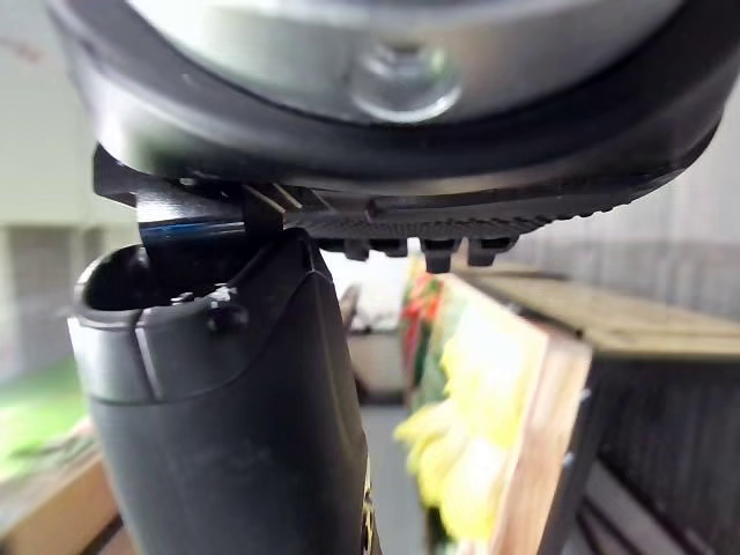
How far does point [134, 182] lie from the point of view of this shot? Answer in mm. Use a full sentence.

Along the camera's viewing axis, point [134, 182] is 62 mm out.

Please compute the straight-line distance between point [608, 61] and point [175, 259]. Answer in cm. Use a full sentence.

A straight line from point [608, 61] to point [175, 259] would be 7.6 cm long.

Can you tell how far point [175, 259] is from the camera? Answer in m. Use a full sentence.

The camera sees point [175, 259] at a depth of 0.063 m.

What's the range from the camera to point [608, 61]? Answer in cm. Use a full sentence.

Point [608, 61] lies at roughly 4.9 cm from the camera.

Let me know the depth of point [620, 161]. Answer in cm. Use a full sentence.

Looking through the camera, point [620, 161] is about 6.1 cm away.

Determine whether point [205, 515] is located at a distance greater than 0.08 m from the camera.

no

